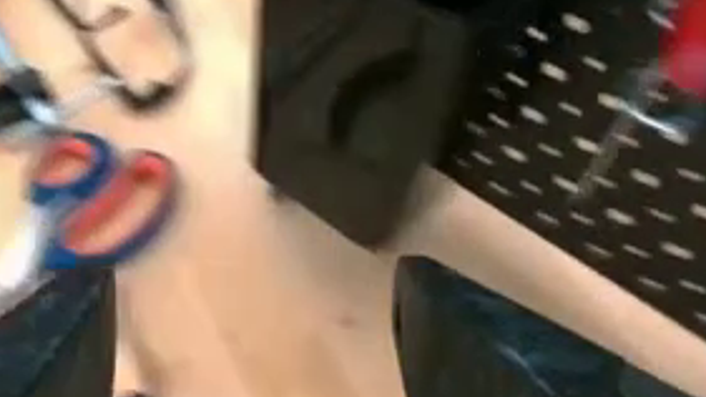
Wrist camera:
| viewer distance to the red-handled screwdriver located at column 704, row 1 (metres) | 0.31 |
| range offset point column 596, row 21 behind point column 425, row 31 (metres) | 0.05 |
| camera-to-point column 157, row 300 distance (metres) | 0.38 |
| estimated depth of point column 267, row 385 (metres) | 0.37 |
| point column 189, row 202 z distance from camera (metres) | 0.42 |
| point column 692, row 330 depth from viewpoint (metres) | 0.42 |
